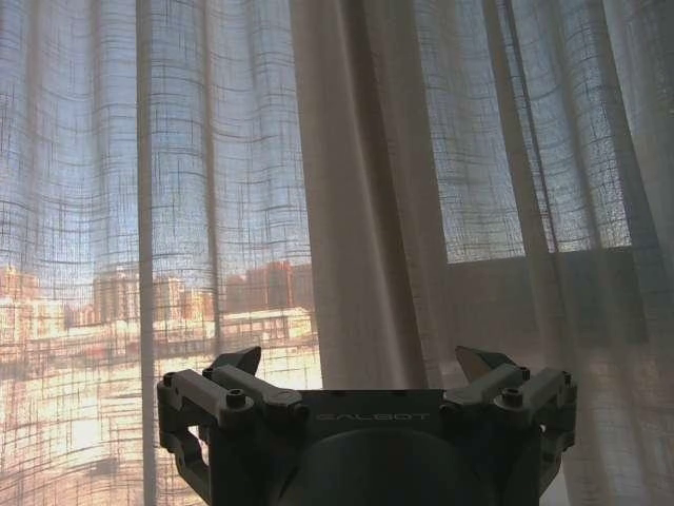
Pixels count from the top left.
Query: Is the spot at pixel (131, 257) more than 10 inches from where the picture was taken?
A) No
B) Yes
Result: B
Query: I need to know: is the spot at pixel (203, 263) nearer the camera than the spot at pixel (117, 133) is?
A) No
B) Yes
Result: B
Query: Checking: how far is the spot at pixel (35, 382) from my camera right now?
A) 23 inches
B) 5 inches
C) 11 inches
D) 2 inches
Result: A
Query: Distance of the spot at pixel (600, 39) from the lens?
A) 24 inches
B) 5 inches
C) 11 inches
Result: A
Query: What is the distance between the spot at pixel (35, 382) and the spot at pixel (110, 417), measured point to point?
A) 2 inches
B) 1 inch
C) 3 inches
D) 5 inches
Result: D
